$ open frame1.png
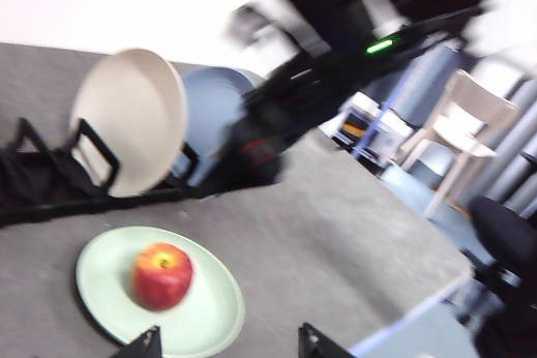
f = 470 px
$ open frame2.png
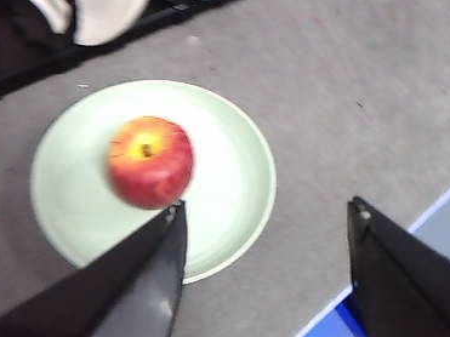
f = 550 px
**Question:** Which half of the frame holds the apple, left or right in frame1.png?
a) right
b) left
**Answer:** b) left

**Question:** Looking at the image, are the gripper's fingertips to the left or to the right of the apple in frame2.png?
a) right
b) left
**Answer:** a) right

